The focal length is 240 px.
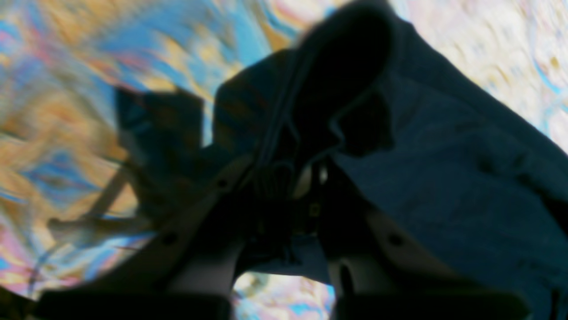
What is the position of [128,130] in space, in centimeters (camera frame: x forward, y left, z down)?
(13.0, 8.7, -1.7)

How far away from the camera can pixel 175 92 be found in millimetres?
129

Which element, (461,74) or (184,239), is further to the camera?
(461,74)

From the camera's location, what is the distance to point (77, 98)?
0.122m

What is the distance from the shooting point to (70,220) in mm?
137

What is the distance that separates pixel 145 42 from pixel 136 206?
0.089m

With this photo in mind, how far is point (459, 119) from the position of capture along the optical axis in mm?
156

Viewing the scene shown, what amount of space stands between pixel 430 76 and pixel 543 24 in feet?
0.325

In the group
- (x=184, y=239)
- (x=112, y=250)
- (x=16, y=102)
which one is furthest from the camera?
(x=112, y=250)

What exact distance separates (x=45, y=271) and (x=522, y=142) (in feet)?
1.065

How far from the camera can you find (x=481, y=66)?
0.161 metres

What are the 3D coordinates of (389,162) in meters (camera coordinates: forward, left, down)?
(0.155, -0.065, 0.000)

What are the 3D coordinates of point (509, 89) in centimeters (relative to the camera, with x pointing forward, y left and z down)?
(16.9, -15.7, -5.2)

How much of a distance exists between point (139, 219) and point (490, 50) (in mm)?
248

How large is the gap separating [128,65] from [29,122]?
0.059 m

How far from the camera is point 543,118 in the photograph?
178 millimetres

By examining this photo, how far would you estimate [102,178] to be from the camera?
13.3 cm

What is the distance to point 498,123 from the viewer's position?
163mm

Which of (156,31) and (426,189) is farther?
(426,189)

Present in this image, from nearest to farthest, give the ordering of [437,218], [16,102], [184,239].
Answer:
[184,239] → [16,102] → [437,218]

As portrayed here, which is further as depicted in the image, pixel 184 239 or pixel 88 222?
pixel 88 222

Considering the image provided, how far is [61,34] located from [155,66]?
4.4 centimetres

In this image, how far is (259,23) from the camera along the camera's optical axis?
0.418ft
